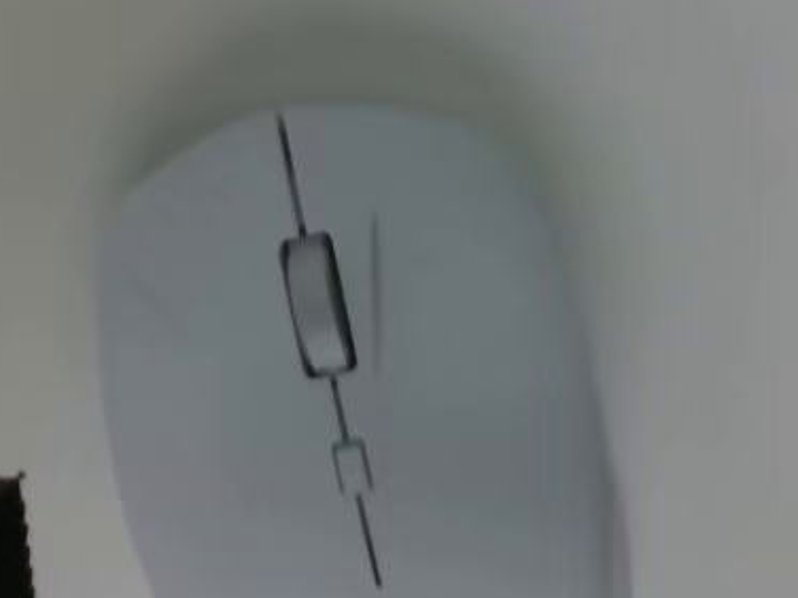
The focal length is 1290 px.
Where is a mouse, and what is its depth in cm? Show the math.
Position in the image: (349, 387)
Edges: (114, 463), (590, 376)
Span in the image = sqrt((590 - 114)^2 + (463 - 376)^2) = 484 px
True span ≈ 6.2 cm
Distance = focal length * true span / span in the image = 1290 * 6.2 / 484 = 16.5 cm
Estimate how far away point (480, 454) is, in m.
0.163
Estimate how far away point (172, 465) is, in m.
0.166
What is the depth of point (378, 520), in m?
0.164
